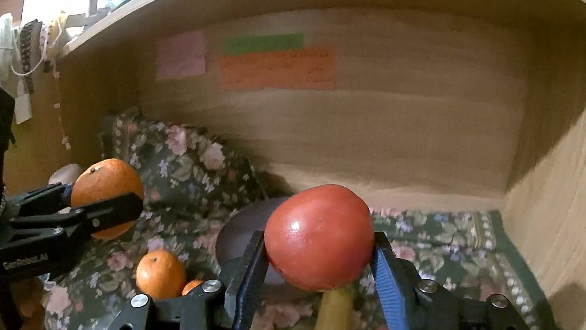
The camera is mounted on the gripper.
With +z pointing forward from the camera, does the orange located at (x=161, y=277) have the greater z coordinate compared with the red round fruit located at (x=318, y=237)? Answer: yes
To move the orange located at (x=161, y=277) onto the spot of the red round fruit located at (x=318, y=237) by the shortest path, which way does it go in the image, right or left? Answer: right
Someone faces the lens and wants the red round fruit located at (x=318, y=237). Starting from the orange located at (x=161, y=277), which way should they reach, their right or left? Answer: left
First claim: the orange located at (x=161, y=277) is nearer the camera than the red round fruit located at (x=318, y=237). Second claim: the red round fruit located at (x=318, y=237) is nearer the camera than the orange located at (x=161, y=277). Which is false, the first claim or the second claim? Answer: the first claim
